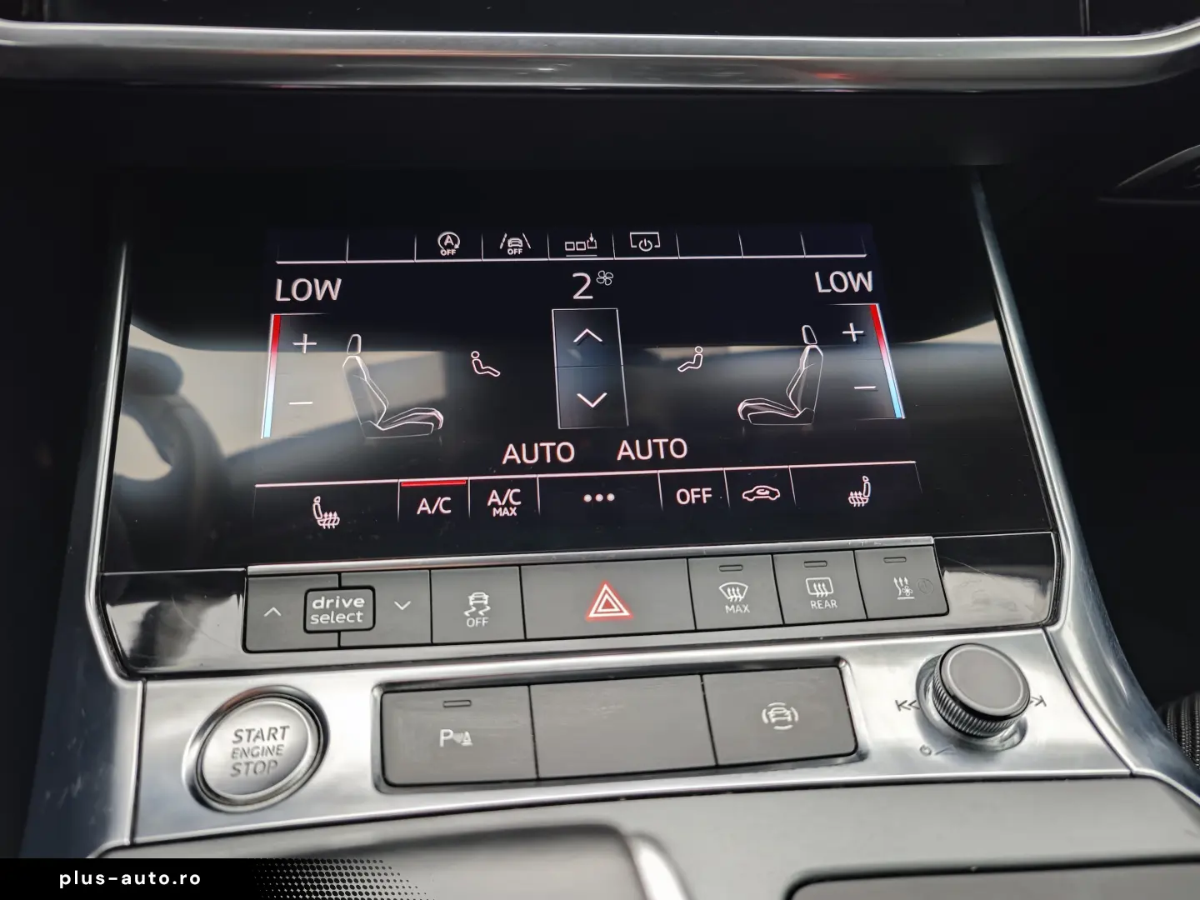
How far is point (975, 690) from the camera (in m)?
0.199
